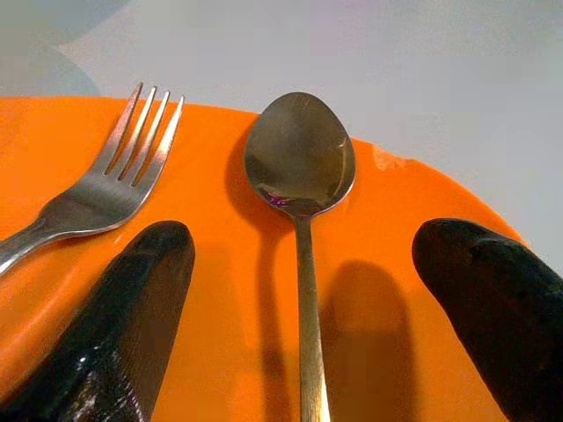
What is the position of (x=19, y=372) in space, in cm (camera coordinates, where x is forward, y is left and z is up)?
(8.9, 6.6, -4.2)

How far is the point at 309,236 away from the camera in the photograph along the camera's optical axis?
109mm

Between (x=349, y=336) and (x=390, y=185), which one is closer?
(x=349, y=336)

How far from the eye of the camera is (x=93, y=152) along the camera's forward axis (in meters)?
0.131

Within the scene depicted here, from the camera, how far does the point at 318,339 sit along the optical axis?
0.290 ft

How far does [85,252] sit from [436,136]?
0.148 metres

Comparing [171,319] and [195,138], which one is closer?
[171,319]

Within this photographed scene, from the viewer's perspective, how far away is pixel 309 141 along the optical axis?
0.131 meters

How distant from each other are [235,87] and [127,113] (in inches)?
2.23

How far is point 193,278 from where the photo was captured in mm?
109

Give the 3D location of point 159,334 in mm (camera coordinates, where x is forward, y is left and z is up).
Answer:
(77, 27, -28)

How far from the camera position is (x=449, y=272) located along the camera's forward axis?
8.5 cm

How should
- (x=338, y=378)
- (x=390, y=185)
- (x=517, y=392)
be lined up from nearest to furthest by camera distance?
(x=517, y=392), (x=338, y=378), (x=390, y=185)

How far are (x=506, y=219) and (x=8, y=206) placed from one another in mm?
171

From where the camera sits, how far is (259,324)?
0.103 metres

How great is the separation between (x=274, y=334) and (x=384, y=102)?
0.129 meters

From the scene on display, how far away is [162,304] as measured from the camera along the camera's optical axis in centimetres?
7.8

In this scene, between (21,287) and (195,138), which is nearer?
(21,287)

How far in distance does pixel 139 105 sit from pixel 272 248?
0.079 meters

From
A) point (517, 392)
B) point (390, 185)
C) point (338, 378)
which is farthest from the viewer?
point (390, 185)

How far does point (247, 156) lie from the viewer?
12.9 centimetres

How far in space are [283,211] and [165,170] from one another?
0.048 meters

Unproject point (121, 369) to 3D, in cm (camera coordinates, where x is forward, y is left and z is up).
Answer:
(6.2, 2.8, -2.8)
